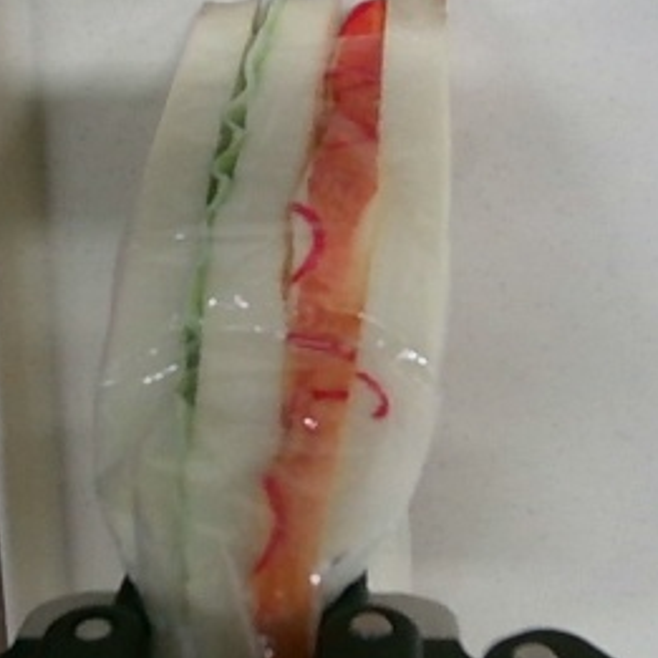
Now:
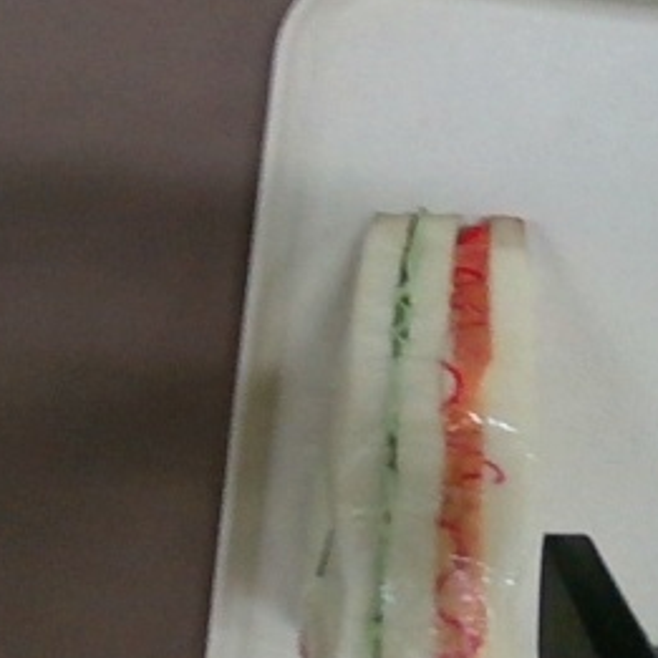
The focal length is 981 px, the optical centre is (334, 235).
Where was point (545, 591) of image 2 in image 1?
on the gripper
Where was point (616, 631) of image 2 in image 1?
on the gripper
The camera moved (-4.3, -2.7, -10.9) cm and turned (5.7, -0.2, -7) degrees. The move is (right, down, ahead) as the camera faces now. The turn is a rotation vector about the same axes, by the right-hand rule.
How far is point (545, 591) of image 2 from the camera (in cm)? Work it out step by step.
Same point in image 1: it moves with the camera, so can't triangulate
Depth by eye ≈ 14.2 cm
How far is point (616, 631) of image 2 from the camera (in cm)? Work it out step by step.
Same point in image 1: it moves with the camera, so can't triangulate
Depth by eye ≈ 11.8 cm
